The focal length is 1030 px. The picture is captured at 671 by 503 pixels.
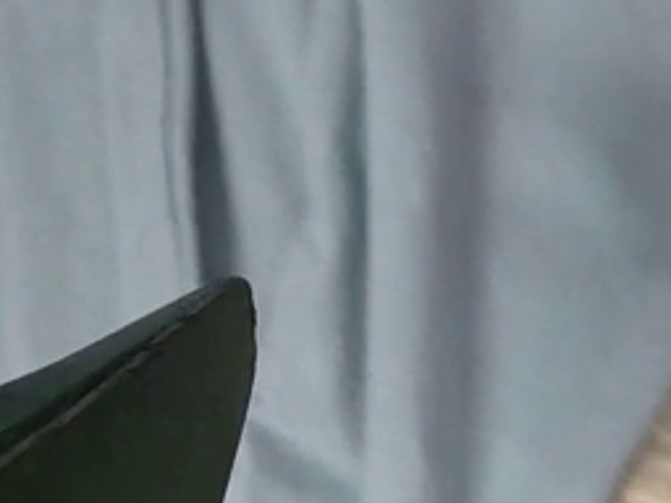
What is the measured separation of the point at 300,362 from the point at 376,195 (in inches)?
2.00

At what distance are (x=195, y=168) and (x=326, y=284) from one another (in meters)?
0.039

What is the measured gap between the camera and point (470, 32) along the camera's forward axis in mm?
199

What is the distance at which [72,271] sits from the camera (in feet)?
0.893

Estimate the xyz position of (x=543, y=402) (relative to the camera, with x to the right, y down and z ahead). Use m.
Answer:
(0.046, 0.034, 0.227)

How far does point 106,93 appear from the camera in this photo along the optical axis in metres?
0.245

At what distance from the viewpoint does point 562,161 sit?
202mm

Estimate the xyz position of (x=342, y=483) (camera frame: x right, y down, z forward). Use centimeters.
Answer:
(0.3, 5.7, 26.4)

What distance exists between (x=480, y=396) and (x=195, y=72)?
9.5cm

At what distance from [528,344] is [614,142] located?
51 millimetres

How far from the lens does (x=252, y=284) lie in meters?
0.249

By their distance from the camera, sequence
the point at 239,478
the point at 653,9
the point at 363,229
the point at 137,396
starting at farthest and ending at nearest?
1. the point at 239,478
2. the point at 363,229
3. the point at 653,9
4. the point at 137,396

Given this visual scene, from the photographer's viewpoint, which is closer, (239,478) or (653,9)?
(653,9)

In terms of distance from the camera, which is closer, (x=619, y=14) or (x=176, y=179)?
(x=619, y=14)

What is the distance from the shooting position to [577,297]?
0.699ft

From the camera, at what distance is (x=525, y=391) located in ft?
0.749

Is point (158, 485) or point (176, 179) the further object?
point (176, 179)

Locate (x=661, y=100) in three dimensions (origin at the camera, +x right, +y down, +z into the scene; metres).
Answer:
(0.062, -0.028, 0.188)

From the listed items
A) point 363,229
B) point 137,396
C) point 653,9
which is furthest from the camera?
point 363,229

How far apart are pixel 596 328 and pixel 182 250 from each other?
0.323 feet

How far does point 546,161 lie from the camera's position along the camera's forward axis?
0.667ft

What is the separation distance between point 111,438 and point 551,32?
0.119m

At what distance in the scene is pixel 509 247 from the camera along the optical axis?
0.706ft
